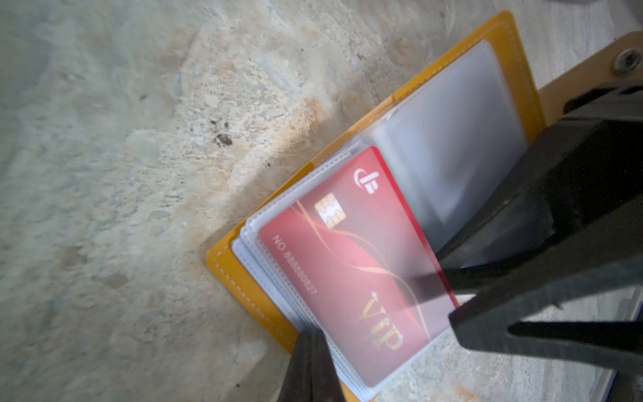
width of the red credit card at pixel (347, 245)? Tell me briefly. Somewhere near 5.4 cm.
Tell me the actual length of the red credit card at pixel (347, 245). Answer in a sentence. I make the red credit card at pixel (347, 245) about 8.3 cm.
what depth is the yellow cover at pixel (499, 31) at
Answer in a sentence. It's about 9.5 cm away.
